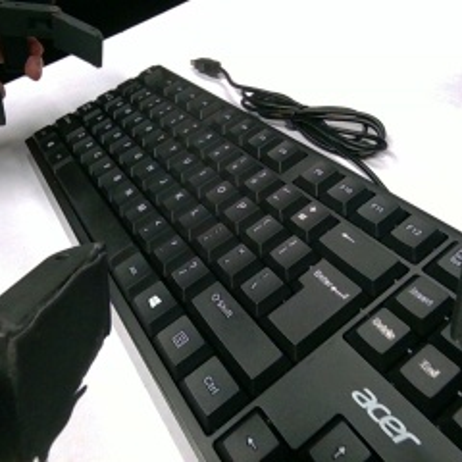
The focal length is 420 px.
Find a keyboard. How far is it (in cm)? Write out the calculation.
Location: (285, 272)
Opposite edges: (150, 370), (431, 217)
Span in pixels = sqrt((431 - 150)**2 + (370 - 217)**2) = 320 px
Real span ~ 12.8 cm
Depth = focal length * real span / span in pixels = 420 * 12.8 / 320 = 16.8 cm
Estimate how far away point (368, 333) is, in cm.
14.3
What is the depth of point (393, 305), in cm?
14.9
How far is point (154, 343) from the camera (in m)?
0.167
